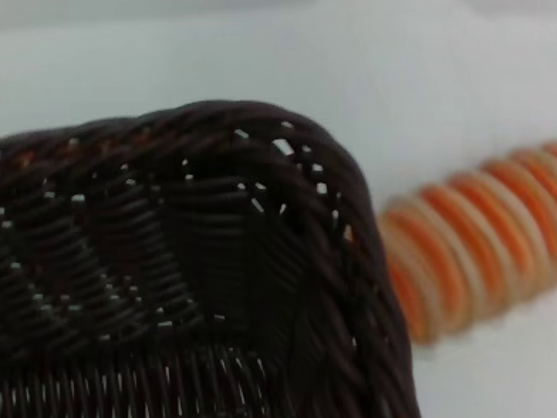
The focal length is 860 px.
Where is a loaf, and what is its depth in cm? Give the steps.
Location: (479, 258)
Endpoints: (481, 163), (534, 298)
Apparent size = √((534 − 481)² + (298 − 163)²) = 145 px
True size ≈ 6.5 cm
Depth = focal length × true size / apparent size = 860 × 6.5 / 145 = 38.6 cm
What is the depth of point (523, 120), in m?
0.42
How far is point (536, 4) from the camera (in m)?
0.43
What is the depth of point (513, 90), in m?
0.42
